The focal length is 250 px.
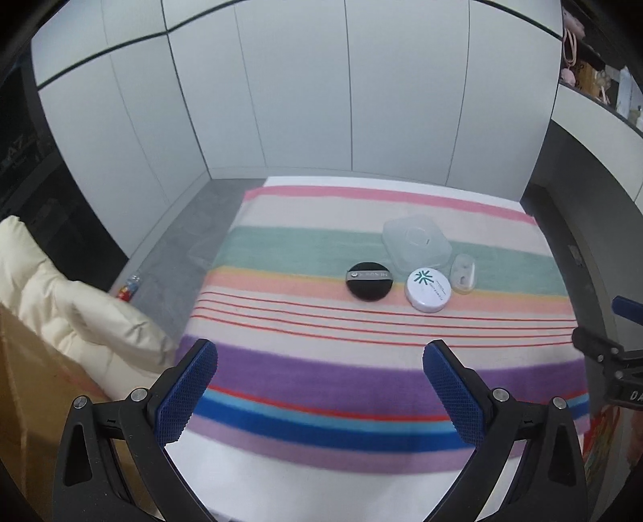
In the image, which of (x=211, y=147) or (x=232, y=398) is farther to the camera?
(x=211, y=147)

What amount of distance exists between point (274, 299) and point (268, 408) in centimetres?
12.9

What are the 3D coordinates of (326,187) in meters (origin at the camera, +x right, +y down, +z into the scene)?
(0.012, -0.153, 0.431)

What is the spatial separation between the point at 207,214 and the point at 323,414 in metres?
1.223

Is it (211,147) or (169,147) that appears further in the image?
(211,147)

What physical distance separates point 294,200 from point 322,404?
32.3 cm

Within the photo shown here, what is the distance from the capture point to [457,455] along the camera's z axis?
164 mm

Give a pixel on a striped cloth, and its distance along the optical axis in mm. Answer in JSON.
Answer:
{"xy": [362, 370], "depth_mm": 235}

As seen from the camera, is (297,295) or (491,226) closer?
(297,295)

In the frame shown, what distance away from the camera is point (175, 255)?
1.017m

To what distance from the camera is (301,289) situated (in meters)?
0.302

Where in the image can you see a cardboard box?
(28, 402)

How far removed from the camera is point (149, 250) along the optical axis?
41.48 inches

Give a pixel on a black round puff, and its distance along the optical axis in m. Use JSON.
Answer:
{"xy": [370, 285], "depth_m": 0.282}

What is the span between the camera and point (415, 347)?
0.800 ft

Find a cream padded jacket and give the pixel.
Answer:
(68, 317)

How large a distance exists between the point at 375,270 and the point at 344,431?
0.613 ft

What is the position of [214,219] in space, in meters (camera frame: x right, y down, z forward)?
(-0.528, -0.261, 1.145)

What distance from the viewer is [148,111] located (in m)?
0.774

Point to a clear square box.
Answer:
[416, 246]

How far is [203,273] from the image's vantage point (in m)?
0.942

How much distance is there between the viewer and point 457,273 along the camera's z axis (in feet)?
0.934
